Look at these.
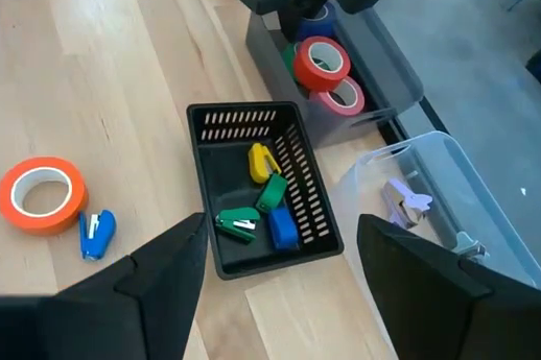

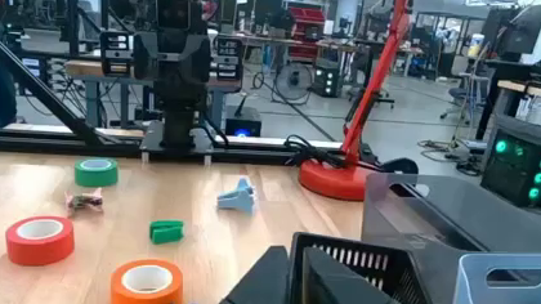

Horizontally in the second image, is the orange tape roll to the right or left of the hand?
left

